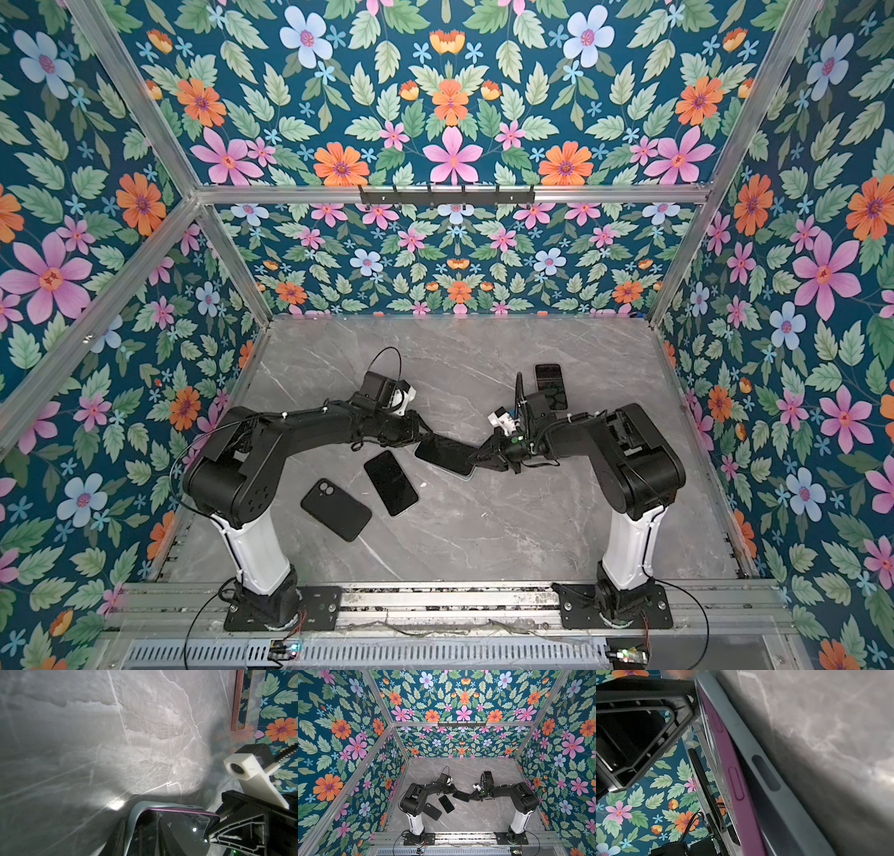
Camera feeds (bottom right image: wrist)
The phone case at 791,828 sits 8.1 centimeters from the camera.
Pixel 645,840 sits 78.4 centimeters from the camera.
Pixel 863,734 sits 5.2 centimeters from the camera.
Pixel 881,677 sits 4.3 centimeters from the camera.
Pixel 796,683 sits 7.1 centimeters from the camera.
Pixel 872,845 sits 6.0 centimeters from the camera.
